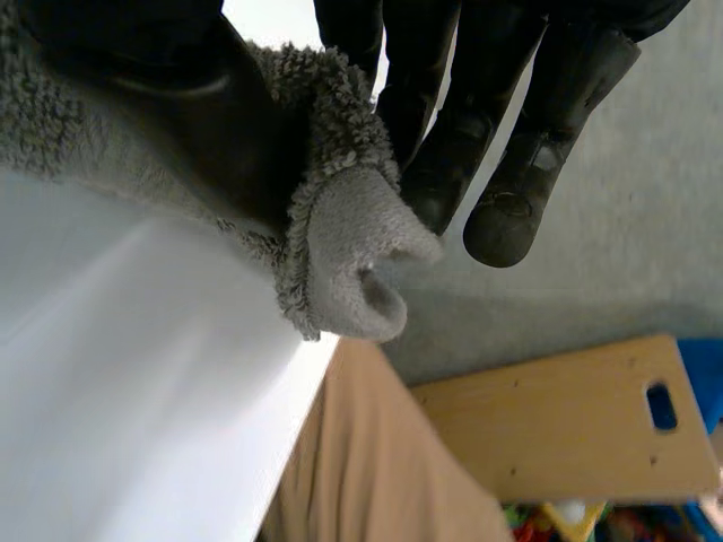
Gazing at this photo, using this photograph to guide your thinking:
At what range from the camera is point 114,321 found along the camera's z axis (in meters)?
0.183

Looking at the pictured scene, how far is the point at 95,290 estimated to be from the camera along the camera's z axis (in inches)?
6.98

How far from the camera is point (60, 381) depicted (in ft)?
0.538

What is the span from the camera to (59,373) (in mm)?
164

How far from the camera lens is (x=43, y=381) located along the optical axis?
16.0 centimetres
